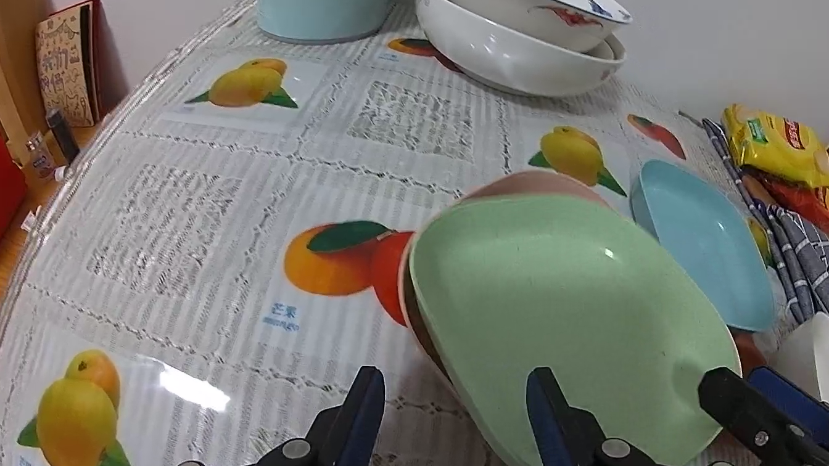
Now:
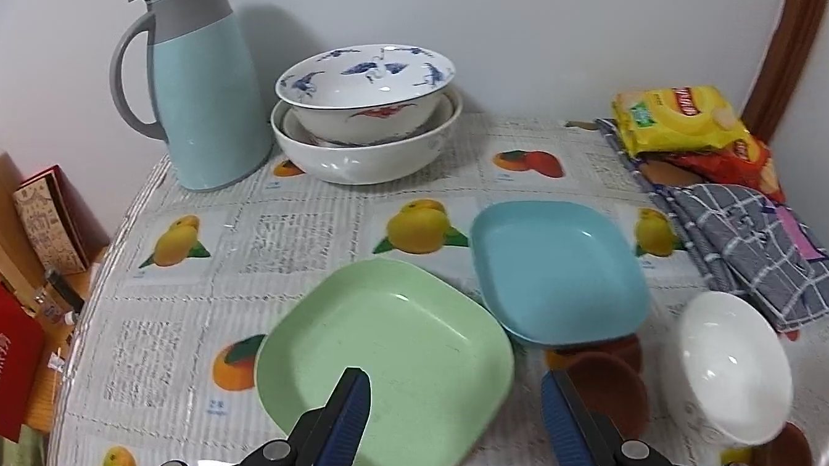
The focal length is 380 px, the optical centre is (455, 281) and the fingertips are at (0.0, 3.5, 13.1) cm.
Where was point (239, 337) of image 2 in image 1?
[334, 218]
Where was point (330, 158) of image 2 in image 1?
[501, 39]
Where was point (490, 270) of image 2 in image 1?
[654, 227]
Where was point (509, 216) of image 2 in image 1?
[668, 179]
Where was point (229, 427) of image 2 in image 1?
[302, 351]
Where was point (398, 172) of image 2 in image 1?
[554, 89]
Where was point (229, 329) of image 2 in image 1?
[318, 203]
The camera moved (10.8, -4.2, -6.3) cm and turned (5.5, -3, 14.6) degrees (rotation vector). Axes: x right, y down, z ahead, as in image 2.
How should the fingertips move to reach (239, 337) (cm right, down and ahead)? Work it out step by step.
In image 1: (334, 218)
Lens distortion: too large to triangulate
Depth by eye ≈ 25.2 cm
Right of the camera ≈ -16.3 cm
Down from the camera ≈ 4.3 cm
Offset = (right, down, depth) - fingertips = (-16.3, 4.3, 25.2) - (0.0, 3.5, 13.1) = (-16.3, 0.8, 12.1) cm
Between the fingers? no
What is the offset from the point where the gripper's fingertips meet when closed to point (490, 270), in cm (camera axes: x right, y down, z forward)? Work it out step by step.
In image 1: (654, 227)
Lens distortion: too large to triangulate
Depth by eye ≈ 30.1 cm
Right of the camera = (x - centre x) · depth / focal length = (490 - 455) · 30.1 / 380 = 2.8 cm
Down from the camera = (y - centre y) · depth / focal length = (270 - 281) · 30.1 / 380 = -0.9 cm
Offset = (right, down, depth) - fingertips = (2.8, -0.9, 30.1) - (0.0, 3.5, 13.1) = (2.8, -4.4, 17.0) cm
Between the fingers? no
